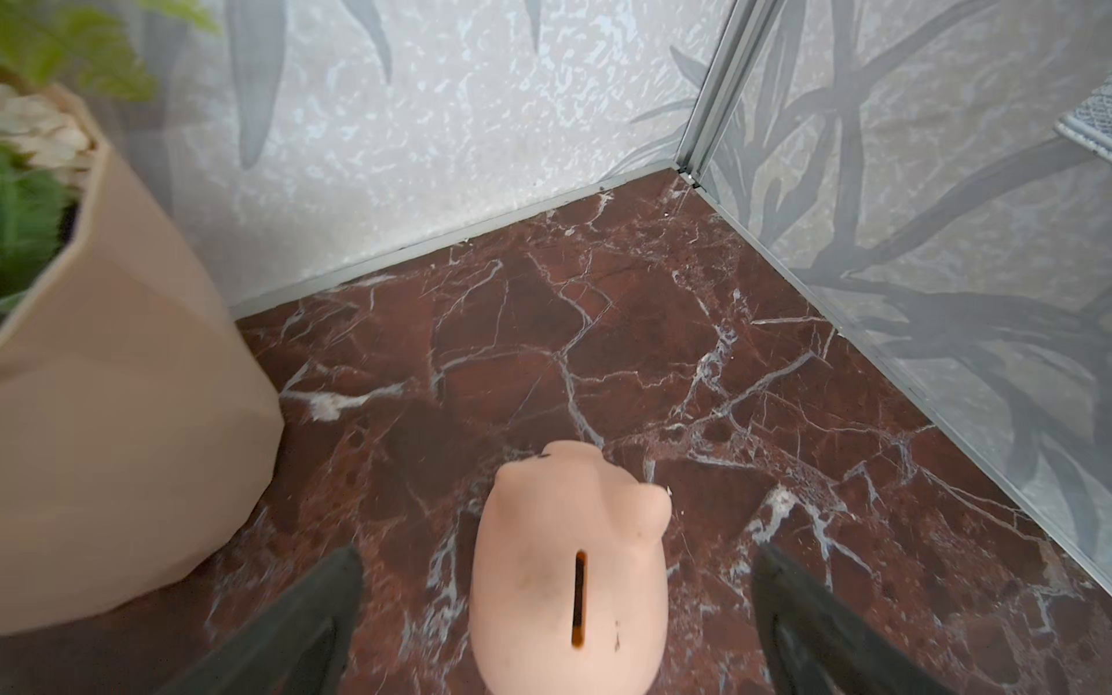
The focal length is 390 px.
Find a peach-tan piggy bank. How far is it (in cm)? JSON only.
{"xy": [569, 577], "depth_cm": 16.1}
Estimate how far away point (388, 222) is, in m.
0.368
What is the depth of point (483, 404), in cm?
30.2
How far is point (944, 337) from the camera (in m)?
0.378
